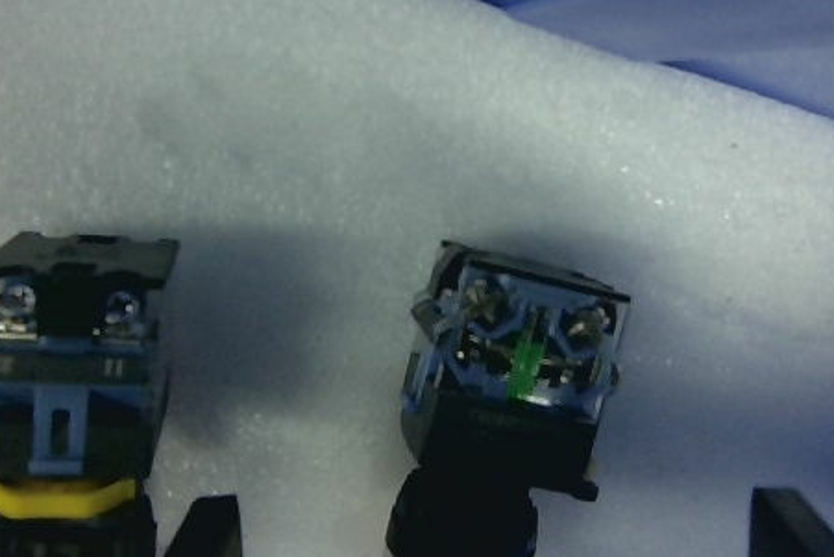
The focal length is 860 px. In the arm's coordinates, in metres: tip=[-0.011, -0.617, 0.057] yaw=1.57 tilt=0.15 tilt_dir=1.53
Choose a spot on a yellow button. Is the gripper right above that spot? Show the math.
Yellow button: at (496, 408)
Spot straight below the gripper: (488, 513)
Offset right in the image ≈ 0.002 m
Offset up in the image ≈ 0.020 m
Image right, in the arm's axes = (cos(yaw), sin(yaw)) = (cos(1.57), sin(1.57)) = (0.001, 1.000)
Image up, in the arm's axes = (-sin(yaw), cos(yaw)) = (-1.000, 0.001)
Move = offset right × image right + offset up × image up = 0.002 × (0.001, 1.000) + 0.020 × (-1.000, 0.001) = (-0.020, 0.002) m
Target = tip + move = (-0.011, -0.617) + (-0.020, 0.002) = (-0.031, -0.615) m
Distance to move = √((-0.020)² + 0.002²) = 0.02010 m
Lined up (within 0.02 m)? 0.02010 ≥ 0.02, so no
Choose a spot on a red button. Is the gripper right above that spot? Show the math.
Red button: at (67, 426)
Spot straight below the gripper: (488, 513)
Offset right in the image ≈ -0.071 m
Offset up in the image ≈ 0.026 m
Image right, in the arm's axes = (cos(yaw), sin(yaw)) = (cos(1.57), sin(1.57)) = (0.001, 1.000)
Image up, in the arm's axes = (-sin(yaw), cos(yaw)) = (-1.000, 0.001)
Move = offset right × image right + offset up × image up = -0.071 × (0.001, 1.000) + 0.026 × (-1.000, 0.001) = (-0.026, -0.071) m
Target = tip + move = (-0.011, -0.617) + (-0.026, -0.071) = (-0.037, -0.688) m
Distance to move = √((-0.026)² + (-0.071)²) = 0.076 m
Lined up (within 0.02 m)? 0.076 ≥ 0.02, so no
